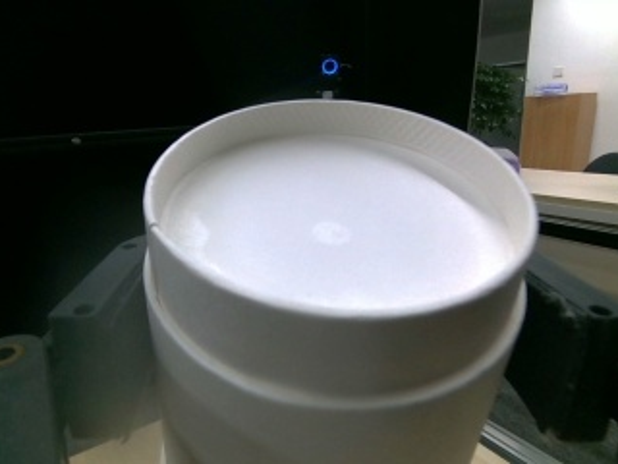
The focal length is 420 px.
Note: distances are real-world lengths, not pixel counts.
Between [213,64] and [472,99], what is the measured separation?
0.81 m

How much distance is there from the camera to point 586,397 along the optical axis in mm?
75

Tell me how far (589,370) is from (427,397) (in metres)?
0.03

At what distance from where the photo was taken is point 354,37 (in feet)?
4.91

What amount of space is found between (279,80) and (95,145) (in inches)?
25.83

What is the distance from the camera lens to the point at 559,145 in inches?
171.54

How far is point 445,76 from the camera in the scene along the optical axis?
4.385 ft

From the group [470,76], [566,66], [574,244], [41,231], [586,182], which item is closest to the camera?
[41,231]

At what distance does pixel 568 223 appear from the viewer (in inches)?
45.74

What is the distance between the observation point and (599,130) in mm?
4278

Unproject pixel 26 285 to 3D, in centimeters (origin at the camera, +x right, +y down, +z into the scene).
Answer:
(-78.7, 14.8, 110.7)

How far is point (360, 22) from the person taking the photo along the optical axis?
1467 millimetres

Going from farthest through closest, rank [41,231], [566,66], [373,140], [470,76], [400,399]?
[566,66] > [470,76] > [41,231] > [373,140] > [400,399]

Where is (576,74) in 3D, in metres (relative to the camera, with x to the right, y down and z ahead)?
(2.658, -1.574, 4.360)

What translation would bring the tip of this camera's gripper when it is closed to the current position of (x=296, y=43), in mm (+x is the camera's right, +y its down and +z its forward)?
(-47, -663, 1346)

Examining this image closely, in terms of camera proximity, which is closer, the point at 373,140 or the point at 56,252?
the point at 373,140

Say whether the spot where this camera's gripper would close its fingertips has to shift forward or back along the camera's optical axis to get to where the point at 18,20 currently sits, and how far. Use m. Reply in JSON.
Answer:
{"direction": "forward", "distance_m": 0.867}

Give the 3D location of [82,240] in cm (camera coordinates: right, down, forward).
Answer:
(-65.7, 2.5, 116.7)

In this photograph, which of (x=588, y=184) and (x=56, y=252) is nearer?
(x=56, y=252)

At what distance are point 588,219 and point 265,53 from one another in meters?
1.15

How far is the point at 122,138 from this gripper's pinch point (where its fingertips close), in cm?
122.5

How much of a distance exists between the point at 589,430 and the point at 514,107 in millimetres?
5301

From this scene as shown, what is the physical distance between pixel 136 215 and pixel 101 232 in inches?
4.38

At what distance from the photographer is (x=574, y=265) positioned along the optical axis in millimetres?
1504

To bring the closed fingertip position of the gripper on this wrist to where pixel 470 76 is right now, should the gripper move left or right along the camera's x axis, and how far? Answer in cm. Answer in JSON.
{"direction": "right", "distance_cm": 48.3}

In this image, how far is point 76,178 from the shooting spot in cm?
112.8

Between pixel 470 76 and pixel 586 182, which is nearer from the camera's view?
pixel 470 76
